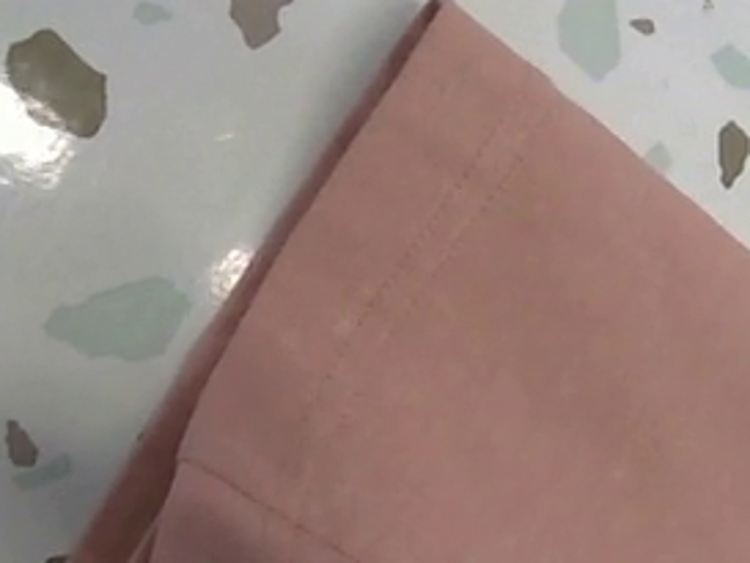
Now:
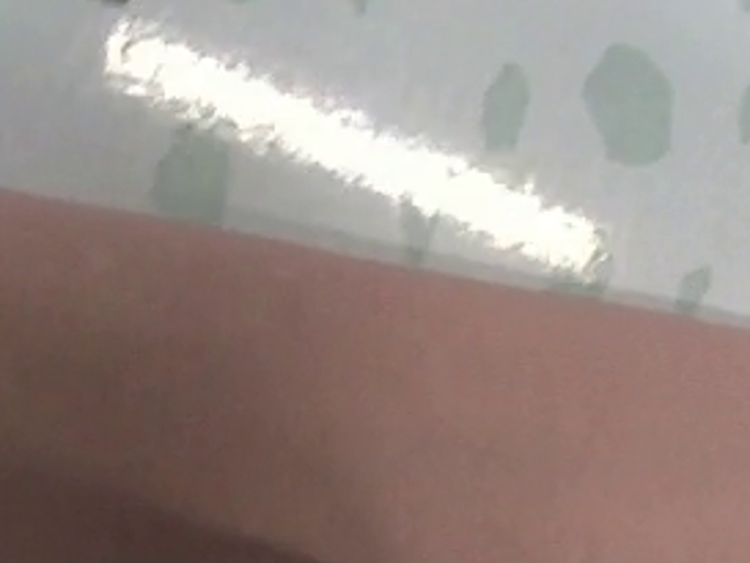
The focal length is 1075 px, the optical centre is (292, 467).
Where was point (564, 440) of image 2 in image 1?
[717, 544]
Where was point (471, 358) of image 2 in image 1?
[663, 467]
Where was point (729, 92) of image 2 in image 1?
out of view
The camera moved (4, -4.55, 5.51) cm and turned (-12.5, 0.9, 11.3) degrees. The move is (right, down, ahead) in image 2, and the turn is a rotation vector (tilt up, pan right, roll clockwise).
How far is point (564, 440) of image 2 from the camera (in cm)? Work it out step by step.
In image 1: (717, 544)
Lens distortion: small
Corrected for the turn = (717, 544) rotated by (12.5, -0.9, -11.3) degrees = (688, 225)
Parallax in y = 225 - 440 = -215 px
Pixels from centre = 225 - 467 = -242 px
Depth = (focal length · move down - pixels from centre · move ahead) / parallax = (1075 · (-4.55) - (-242) · 5.51) / (-215) = (-4891.25 - (-1333.42)) / (-215) = -3557.83 / (-215) = 16.5 cm
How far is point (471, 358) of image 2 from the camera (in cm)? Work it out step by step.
In image 1: (663, 467)
Lens distortion: small
Corrected for the turn = (663, 467) rotated by (12.5, -0.9, -11.3) degrees = (625, 157)
Parallax in y = 157 - 358 = -201 px
Pixels from centre = 157 - 467 = -310 px
Depth = (focal length · move down - pixels from centre · move ahead) / parallax = (1075 · (-4.55) - (-310) · 5.51) / (-201) = (-4891.25 - (-1708.1)) / (-201) = -3183.15 / (-201) = 15.8 cm
